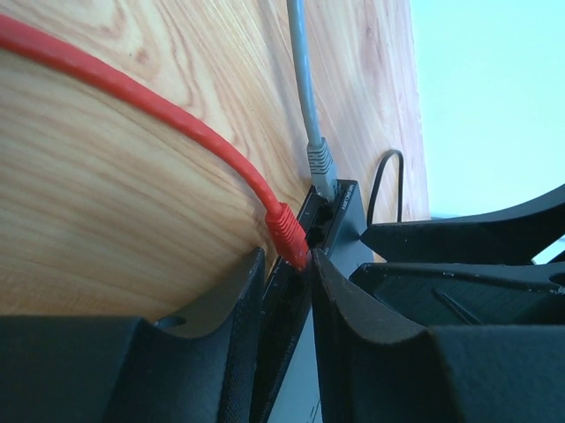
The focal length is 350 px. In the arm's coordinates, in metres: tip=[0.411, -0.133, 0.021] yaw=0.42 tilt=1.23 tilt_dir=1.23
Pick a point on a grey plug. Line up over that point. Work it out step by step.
Grey plug: at (321, 165)
Spot straight below the gripper: (285, 261)
Offset right in the image ≈ 0.027 m
Offset up in the image ≈ 0.043 m
Image right, in the arm's axes = (cos(yaw), sin(yaw)) = (cos(0.42), sin(0.42)) = (0.913, 0.408)
Image up, in the arm's axes = (-sin(yaw), cos(yaw)) = (-0.408, 0.913)
Move = offset right × image right + offset up × image up = 0.027 × (0.913, 0.408) + 0.043 × (-0.408, 0.913) = (0.007, 0.050) m
New position = tip + move = (0.411, -0.133) + (0.007, 0.050) = (0.418, -0.083) m
Distance to move = √(0.007² + 0.050²) = 0.050 m
Already lined up (within 0.02 m)? 0.050 ≥ 0.02, so no
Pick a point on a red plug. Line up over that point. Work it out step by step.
Red plug: at (287, 231)
Spot straight below the gripper: (285, 261)
Offset right in the image ≈ -0.003 m
Offset up in the image ≈ 0.015 m
Image right, in the arm's axes = (cos(yaw), sin(yaw)) = (cos(0.42), sin(0.42)) = (0.913, 0.408)
Image up, in the arm's axes = (-sin(yaw), cos(yaw)) = (-0.408, 0.913)
Move = offset right × image right + offset up × image up = -0.003 × (0.913, 0.408) + 0.015 × (-0.408, 0.913) = (-0.009, 0.012) m
New position = tip + move = (0.411, -0.133) + (-0.009, 0.012) = (0.402, -0.121) m
Distance to move = √((-0.009)² + 0.012²) = 0.015 m
Already lined up (within 0.02 m)? 0.015 < 0.02, so yes
